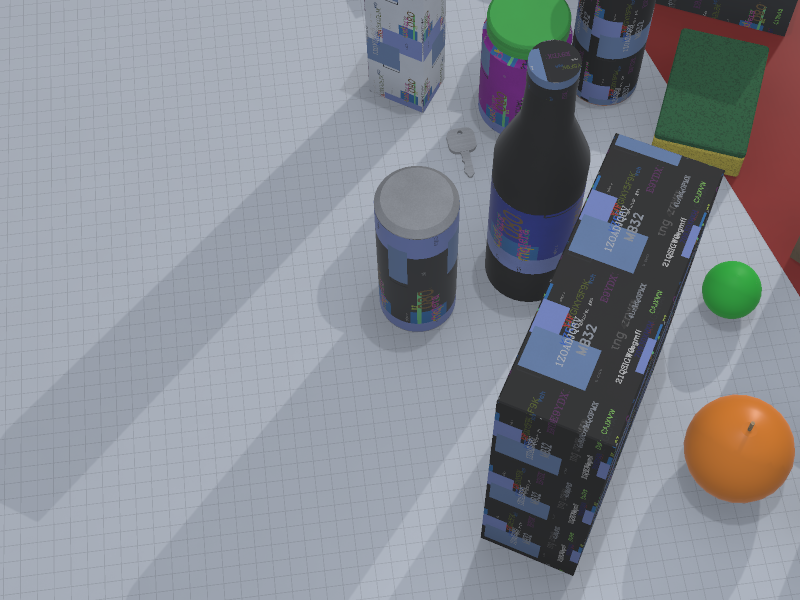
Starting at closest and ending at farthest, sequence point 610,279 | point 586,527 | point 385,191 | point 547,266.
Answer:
point 610,279 → point 586,527 → point 385,191 → point 547,266

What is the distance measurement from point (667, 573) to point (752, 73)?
37.9cm

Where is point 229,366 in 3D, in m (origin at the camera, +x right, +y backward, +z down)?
(-0.117, -0.927, 0.045)

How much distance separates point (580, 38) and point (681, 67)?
86 mm

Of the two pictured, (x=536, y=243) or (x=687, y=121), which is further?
(x=687, y=121)

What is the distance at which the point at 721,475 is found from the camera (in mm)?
834

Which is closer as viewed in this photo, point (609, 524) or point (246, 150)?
point (609, 524)

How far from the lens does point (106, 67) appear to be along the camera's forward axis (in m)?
1.049

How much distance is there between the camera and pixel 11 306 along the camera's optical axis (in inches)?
37.46

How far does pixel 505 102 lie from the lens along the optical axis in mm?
971

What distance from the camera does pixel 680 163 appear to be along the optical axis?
0.740 meters

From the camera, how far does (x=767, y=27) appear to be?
1.049 metres

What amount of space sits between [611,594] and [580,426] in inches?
8.75

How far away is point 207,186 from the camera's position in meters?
0.996

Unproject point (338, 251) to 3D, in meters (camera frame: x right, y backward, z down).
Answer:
(-0.044, -0.968, -0.035)

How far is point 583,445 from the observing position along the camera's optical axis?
67.7 centimetres

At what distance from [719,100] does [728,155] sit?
0.148 feet
